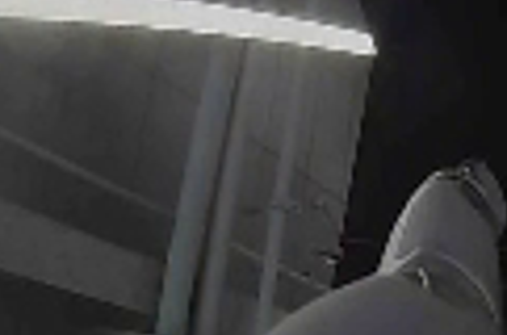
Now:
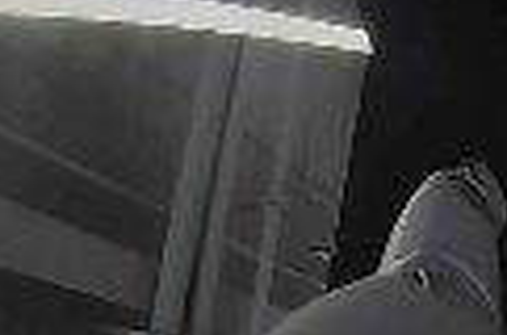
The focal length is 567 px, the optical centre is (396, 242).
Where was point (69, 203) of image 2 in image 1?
[73, 206]
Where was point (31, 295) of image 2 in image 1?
[36, 299]
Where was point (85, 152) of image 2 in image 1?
[90, 156]
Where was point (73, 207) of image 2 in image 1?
[77, 211]
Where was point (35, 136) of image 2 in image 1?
[40, 139]
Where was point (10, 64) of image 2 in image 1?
[14, 68]
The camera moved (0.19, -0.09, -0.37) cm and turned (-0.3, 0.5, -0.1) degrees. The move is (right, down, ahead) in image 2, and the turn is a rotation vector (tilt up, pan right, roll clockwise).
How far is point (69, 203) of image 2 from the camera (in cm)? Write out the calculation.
Same point in image 1: (73, 206)
Lens distortion: too large to triangulate
Estimated depth ~ 216.6 cm
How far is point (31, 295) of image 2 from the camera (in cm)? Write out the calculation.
Same point in image 1: (36, 299)
Lens distortion: too large to triangulate
Estimated depth ~ 210.8 cm
